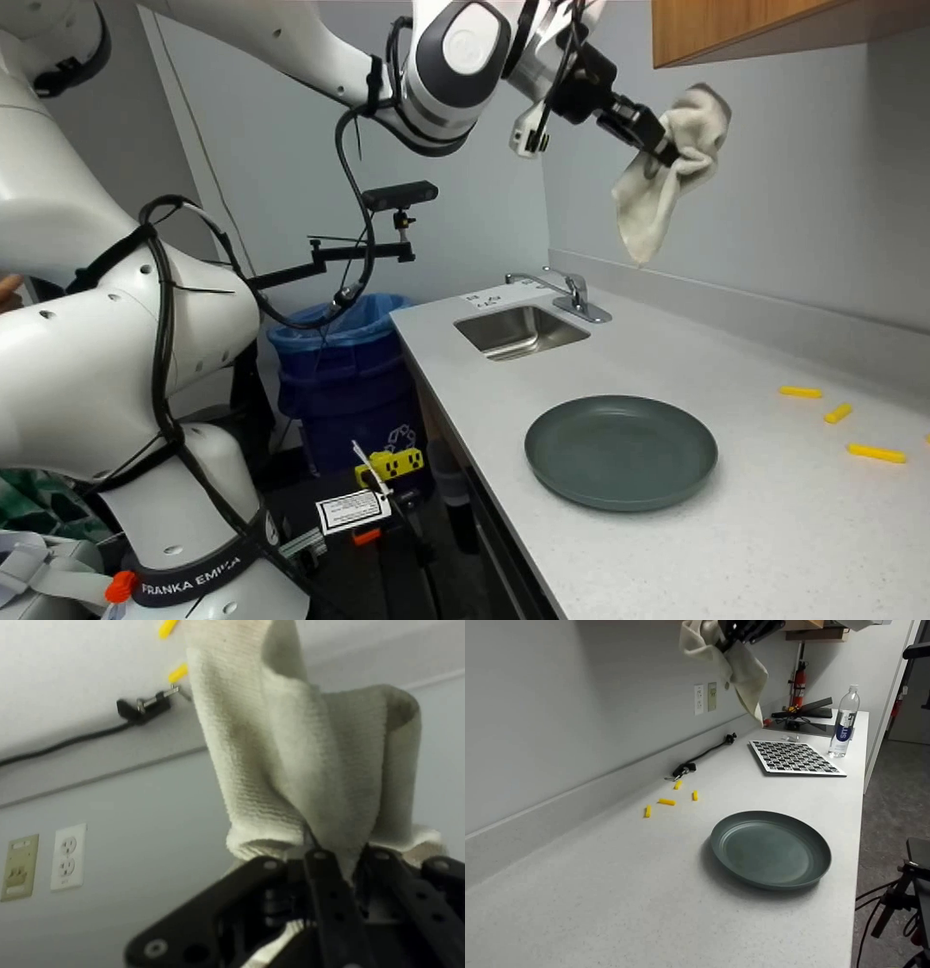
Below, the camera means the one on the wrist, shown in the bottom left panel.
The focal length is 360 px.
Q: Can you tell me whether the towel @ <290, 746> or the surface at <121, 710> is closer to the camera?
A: towel @ <290, 746>
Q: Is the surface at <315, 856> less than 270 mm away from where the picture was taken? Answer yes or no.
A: yes
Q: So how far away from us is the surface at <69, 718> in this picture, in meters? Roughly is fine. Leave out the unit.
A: 0.72
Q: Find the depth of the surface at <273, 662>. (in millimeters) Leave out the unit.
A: 147
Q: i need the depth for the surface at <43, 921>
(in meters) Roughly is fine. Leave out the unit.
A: 0.61
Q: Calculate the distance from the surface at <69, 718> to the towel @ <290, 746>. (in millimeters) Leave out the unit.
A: 681
